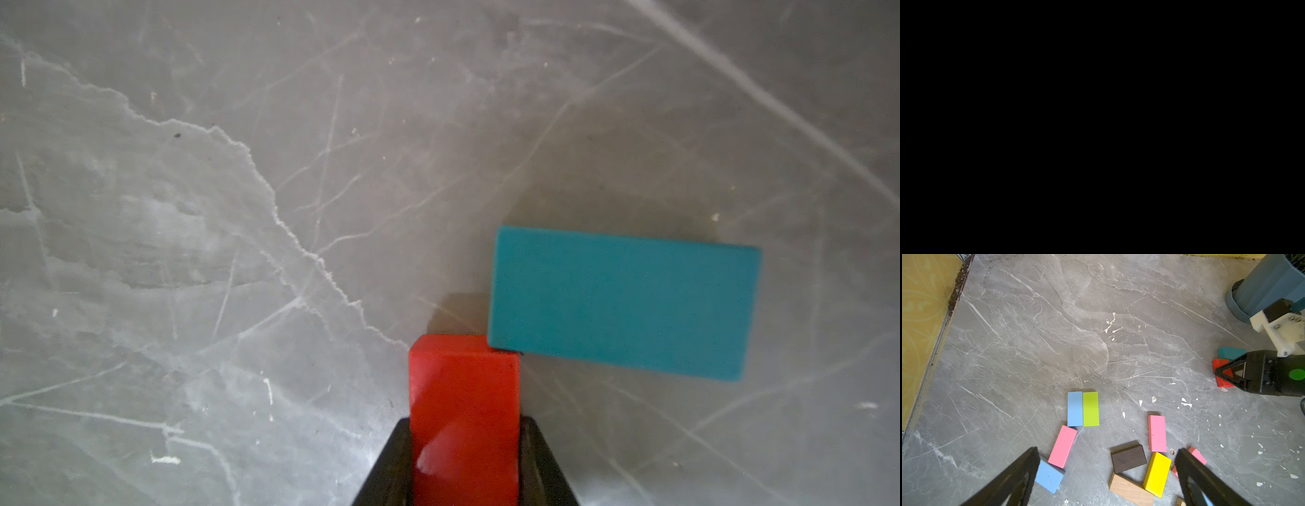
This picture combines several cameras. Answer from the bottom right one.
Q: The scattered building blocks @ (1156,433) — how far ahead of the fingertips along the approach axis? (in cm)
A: roughly 13.0 cm
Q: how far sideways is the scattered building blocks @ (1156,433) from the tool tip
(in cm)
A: 9.9 cm to the right
